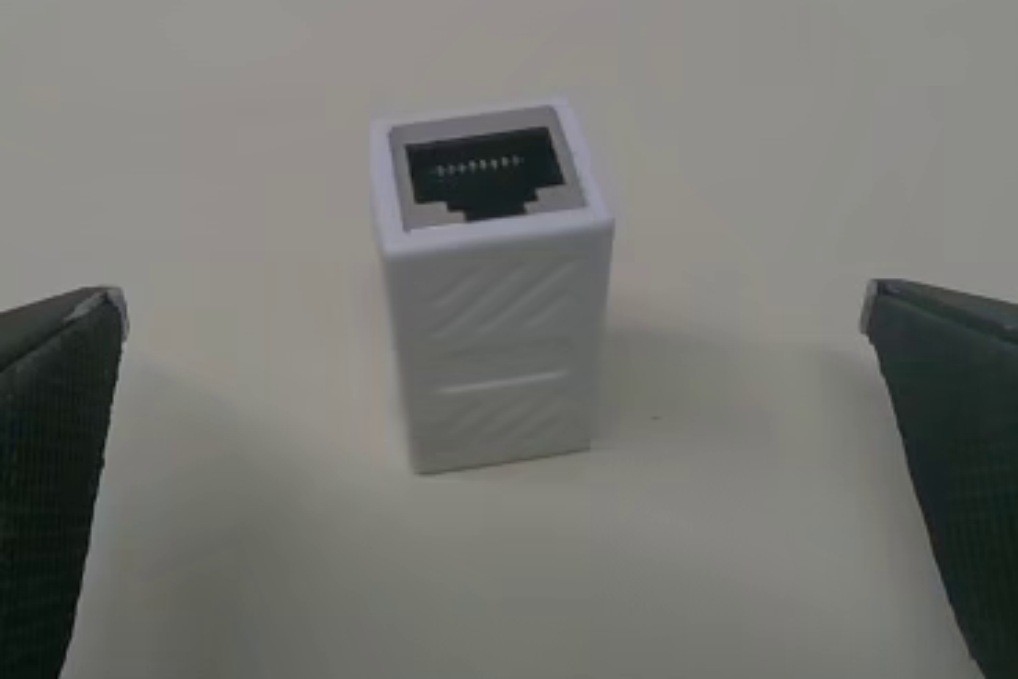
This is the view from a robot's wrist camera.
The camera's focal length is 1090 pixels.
(1) Depth to the white coupler, please. Give it in inches. No need to be exact.
Solution: 4 inches
